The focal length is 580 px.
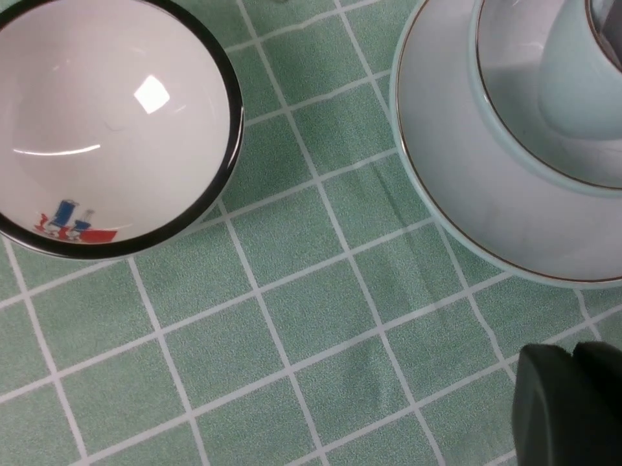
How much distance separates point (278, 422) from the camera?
270 mm

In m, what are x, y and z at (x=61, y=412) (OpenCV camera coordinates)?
(-0.110, 0.080, 0.265)

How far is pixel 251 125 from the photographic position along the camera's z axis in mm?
293

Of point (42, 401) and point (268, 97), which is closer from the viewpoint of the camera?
point (42, 401)

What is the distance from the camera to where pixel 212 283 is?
279 millimetres

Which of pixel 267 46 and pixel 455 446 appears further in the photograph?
pixel 267 46

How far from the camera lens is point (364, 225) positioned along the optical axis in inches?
11.37

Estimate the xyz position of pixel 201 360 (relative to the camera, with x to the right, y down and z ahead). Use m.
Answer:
(-0.051, 0.059, 0.273)

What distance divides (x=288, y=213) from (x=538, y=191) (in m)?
0.125

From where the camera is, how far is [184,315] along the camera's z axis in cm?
27.6

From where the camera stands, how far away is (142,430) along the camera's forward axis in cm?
26.6

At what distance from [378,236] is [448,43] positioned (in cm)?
10.3

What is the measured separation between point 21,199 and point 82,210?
0.026 meters

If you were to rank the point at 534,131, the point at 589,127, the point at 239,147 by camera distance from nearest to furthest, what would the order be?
the point at 239,147 → the point at 589,127 → the point at 534,131

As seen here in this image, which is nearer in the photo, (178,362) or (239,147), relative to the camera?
(239,147)

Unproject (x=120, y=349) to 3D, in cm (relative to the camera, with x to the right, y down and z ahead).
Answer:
(-8.7, 5.3, 27.1)

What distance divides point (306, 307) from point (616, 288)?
15.8 centimetres

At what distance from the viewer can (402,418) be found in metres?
0.274

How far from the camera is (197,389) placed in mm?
270

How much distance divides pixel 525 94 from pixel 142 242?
0.197m

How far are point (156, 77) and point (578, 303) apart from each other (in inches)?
9.01

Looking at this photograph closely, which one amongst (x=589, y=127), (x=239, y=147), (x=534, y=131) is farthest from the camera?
(x=534, y=131)

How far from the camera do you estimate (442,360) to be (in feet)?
0.918
